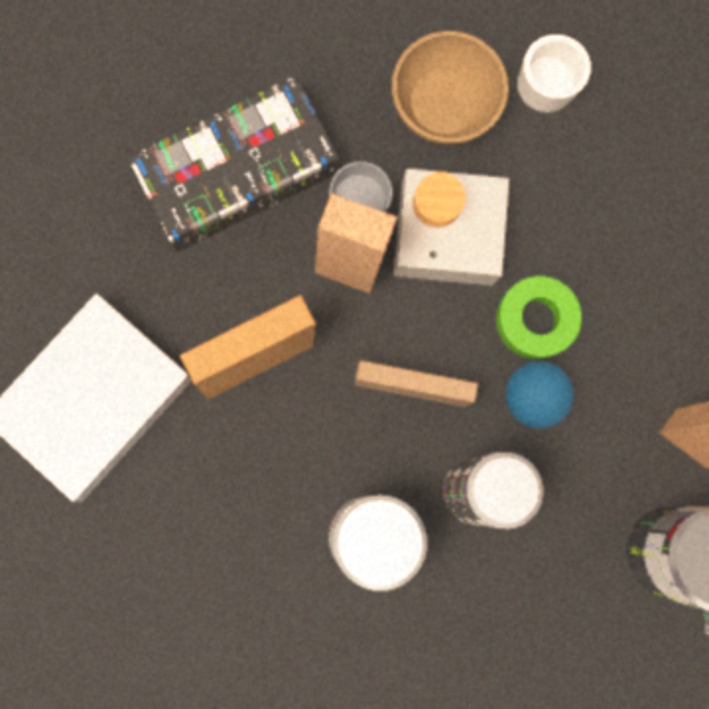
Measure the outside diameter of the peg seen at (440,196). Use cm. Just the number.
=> 4.0
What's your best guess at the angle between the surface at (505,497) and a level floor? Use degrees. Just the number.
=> 0
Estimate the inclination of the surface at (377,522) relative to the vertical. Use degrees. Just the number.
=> 90
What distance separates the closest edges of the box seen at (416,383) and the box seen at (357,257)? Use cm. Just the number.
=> 6.4
